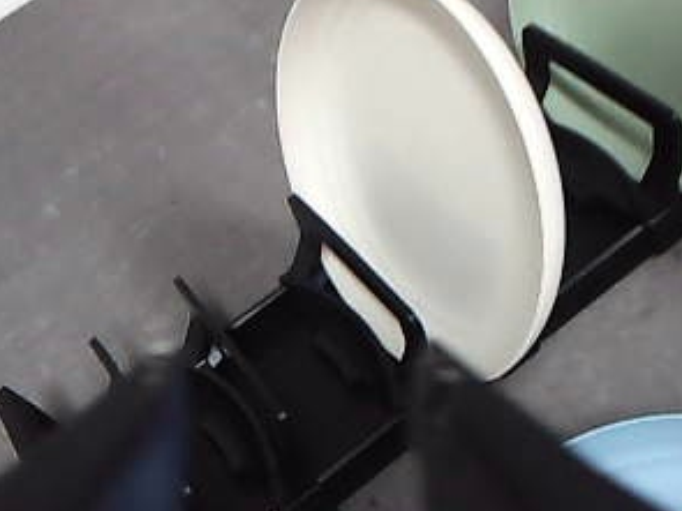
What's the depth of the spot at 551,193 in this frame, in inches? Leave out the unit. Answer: 15.7
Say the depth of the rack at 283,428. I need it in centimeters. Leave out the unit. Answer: 50.2
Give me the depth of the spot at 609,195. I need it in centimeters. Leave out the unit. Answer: 52.6
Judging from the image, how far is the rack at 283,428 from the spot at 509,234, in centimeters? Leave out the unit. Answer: 14.5
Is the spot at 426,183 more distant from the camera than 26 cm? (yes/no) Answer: Yes
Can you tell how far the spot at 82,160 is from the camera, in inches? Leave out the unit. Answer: 27.0
